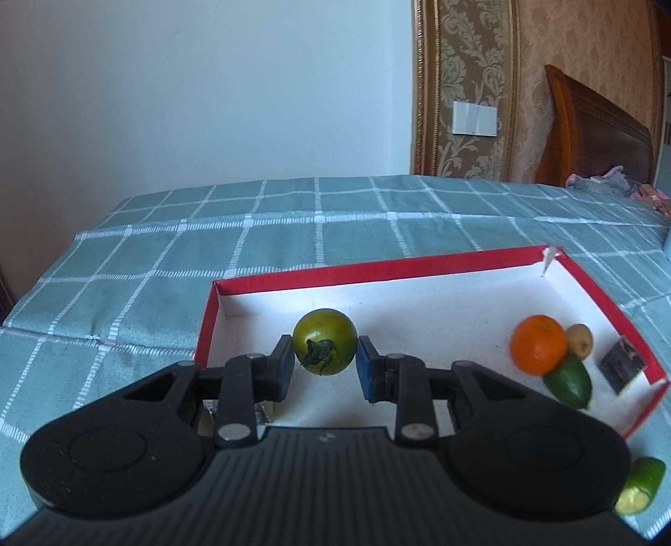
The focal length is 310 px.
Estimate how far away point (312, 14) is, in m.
0.548
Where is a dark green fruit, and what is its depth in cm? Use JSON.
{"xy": [569, 381], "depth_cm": 14.4}
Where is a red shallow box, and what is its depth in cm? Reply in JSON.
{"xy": [441, 310], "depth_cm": 23.6}
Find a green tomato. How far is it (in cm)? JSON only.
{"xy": [325, 336], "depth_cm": 13.8}
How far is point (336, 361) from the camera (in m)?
0.140
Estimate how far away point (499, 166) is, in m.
0.838
